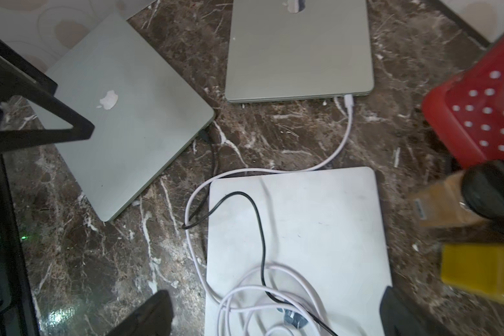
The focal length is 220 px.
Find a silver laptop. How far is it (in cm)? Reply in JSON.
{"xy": [120, 86], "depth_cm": 35.2}
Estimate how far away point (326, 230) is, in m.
0.26
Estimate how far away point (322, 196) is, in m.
0.27
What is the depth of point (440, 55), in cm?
30.6
